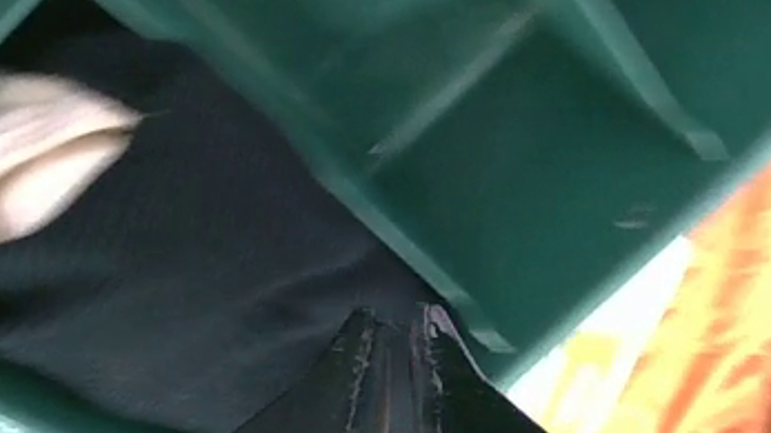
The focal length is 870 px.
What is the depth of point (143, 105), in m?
0.140
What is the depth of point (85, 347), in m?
0.145
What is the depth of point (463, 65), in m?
0.229
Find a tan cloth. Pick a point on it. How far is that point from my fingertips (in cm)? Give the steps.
Where the fingertips would meet: at (396, 326), depth ≈ 14.9 cm
Tan cloth: at (36, 141), depth ≈ 13.7 cm
Ahead = object depth - fingertip depth = 13.7 - 14.9 = -1.2 cm
Right of the fingertips ≈ -5.7 cm
Down from the fingertips ≈ -3.1 cm
Total distance = √(ahead² + right² + down²) = √((-1.2)² + (-5.7)² + (-3.1)²) = 6.6 cm
